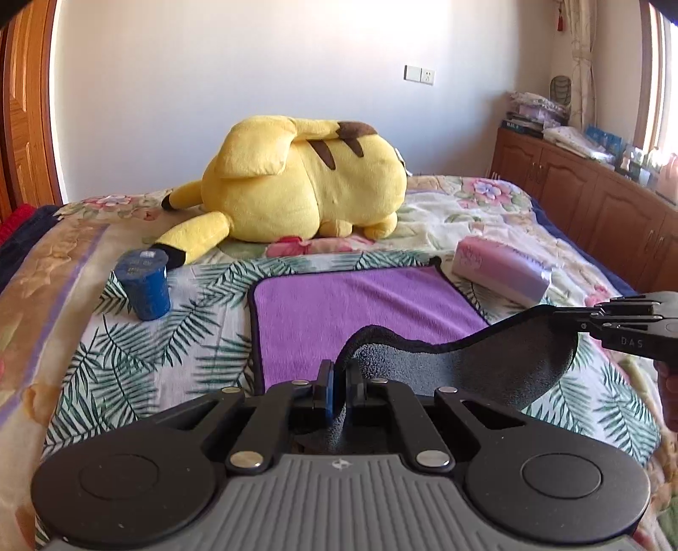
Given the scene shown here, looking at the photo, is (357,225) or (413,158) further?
(413,158)

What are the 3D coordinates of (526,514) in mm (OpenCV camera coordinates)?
(33, 39, 39)

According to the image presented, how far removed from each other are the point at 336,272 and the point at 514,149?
1.65 metres

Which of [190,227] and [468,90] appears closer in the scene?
[190,227]

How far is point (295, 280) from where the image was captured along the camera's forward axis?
41.4 centimetres

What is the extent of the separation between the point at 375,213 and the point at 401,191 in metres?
0.07

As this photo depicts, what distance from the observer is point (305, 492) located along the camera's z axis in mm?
50

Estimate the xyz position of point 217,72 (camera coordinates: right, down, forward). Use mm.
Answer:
(-568, -1008, 1095)

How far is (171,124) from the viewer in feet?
3.86

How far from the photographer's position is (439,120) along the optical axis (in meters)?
1.48

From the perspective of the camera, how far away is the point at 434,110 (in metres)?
1.44

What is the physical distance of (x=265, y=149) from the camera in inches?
17.76

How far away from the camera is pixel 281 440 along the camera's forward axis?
0.07 meters

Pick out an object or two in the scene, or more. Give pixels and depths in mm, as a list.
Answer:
- yellow plush toy [296,186]: 505 mm
- purple towel [360,305]: 382 mm
- blue cup [143,284]: 295 mm
- pink tissue pack [504,276]: 423 mm
- wooden cabinet [593,203]: 1042 mm

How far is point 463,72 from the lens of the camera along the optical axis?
51.96 inches

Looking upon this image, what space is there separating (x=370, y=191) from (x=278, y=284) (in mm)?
263

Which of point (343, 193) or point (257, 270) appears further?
point (343, 193)

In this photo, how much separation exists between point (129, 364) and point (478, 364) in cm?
32.8
